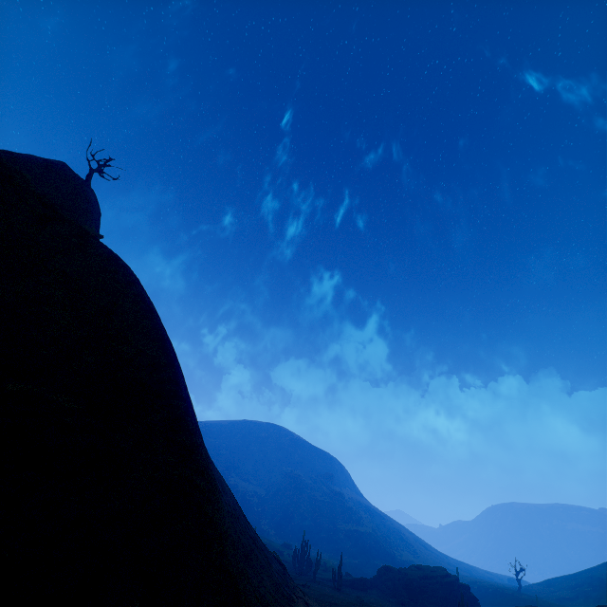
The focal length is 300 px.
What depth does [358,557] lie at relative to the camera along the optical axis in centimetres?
7269

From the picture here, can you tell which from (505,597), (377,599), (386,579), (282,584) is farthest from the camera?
(505,597)

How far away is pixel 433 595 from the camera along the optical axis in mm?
42344

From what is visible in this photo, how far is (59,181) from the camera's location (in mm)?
18609

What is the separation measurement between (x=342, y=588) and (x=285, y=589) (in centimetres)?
3218

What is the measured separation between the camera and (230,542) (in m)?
9.20

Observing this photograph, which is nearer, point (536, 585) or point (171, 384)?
point (171, 384)

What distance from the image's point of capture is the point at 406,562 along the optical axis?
7712cm

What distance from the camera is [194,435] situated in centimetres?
944

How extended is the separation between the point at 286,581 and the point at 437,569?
39723 mm

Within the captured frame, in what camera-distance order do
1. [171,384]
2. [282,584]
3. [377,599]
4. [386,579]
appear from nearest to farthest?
1. [171,384]
2. [282,584]
3. [377,599]
4. [386,579]

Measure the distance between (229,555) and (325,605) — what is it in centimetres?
2622

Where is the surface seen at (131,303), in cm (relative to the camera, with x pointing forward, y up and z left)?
(1165, 2, 661)

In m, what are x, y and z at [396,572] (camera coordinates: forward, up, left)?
(48.69, -43.13, -14.99)

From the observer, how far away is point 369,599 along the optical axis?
125 feet

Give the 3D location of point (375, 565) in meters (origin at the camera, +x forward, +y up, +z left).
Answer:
(71.00, -61.35, -16.75)

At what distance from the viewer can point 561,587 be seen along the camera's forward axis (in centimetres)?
7156

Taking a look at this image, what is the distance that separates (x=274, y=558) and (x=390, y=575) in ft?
110

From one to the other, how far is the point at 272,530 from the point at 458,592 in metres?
48.2

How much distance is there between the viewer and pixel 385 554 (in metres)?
76.4

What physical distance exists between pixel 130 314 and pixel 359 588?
55696 mm

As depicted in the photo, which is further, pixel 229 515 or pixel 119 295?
pixel 229 515

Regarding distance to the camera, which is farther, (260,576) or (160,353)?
(260,576)
